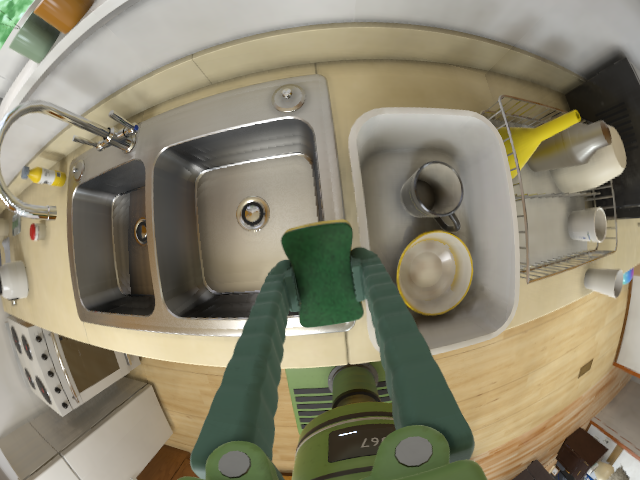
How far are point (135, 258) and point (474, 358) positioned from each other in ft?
6.40

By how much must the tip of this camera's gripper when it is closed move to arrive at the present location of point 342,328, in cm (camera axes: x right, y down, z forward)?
(3.6, 12.6, 19.0)

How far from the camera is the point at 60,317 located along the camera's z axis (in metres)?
0.47

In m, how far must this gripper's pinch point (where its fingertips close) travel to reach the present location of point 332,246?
0.04

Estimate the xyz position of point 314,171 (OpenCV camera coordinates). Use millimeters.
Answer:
(-14, -170, 588)

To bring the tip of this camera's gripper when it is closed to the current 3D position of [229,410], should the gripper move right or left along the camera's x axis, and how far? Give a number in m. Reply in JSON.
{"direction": "left", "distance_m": 0.036}

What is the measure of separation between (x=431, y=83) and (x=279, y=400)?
5.880ft

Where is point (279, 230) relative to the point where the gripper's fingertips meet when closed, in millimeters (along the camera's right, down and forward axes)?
(-105, -58, 368)

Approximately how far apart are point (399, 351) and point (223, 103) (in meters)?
0.53

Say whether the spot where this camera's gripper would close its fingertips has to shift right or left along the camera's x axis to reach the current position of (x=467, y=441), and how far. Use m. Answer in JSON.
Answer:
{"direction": "right", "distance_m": 0.035}

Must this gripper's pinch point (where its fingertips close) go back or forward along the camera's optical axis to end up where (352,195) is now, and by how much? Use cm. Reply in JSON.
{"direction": "forward", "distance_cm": 18.9}

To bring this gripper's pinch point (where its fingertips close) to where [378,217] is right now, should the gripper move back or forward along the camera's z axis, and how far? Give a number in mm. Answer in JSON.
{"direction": "forward", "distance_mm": 185}

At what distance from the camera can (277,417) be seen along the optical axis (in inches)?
54.62

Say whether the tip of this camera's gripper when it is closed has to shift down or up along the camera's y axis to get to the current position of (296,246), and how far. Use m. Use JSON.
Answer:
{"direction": "up", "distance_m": 0.029}

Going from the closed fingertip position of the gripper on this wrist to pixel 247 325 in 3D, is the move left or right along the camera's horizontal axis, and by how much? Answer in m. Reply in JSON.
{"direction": "left", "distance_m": 0.045}

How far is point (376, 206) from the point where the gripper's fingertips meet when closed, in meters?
0.23

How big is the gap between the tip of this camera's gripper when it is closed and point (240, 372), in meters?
0.15

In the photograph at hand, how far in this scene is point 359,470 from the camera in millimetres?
277

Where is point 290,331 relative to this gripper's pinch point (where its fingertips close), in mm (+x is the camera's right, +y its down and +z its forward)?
(-59, 134, 195)

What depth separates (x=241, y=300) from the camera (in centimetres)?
54.8
